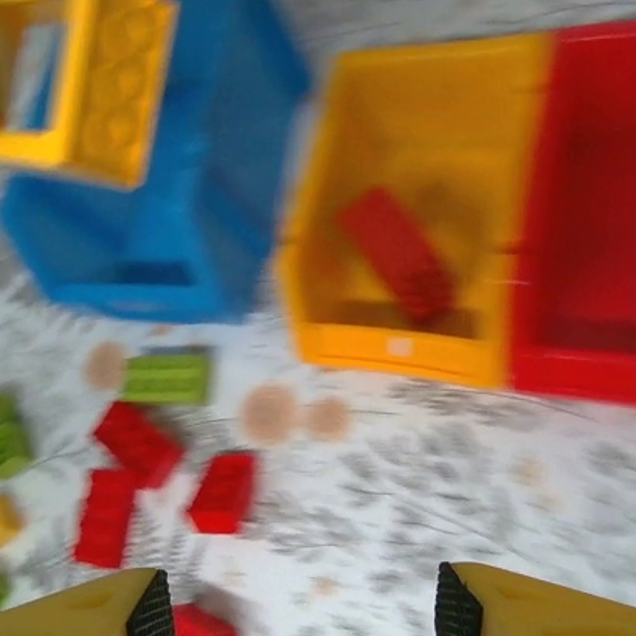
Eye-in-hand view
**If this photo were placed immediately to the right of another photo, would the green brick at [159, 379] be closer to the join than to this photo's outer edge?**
Yes.

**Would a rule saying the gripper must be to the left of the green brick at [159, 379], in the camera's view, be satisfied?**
No.

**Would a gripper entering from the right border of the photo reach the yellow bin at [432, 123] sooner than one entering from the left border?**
Yes.

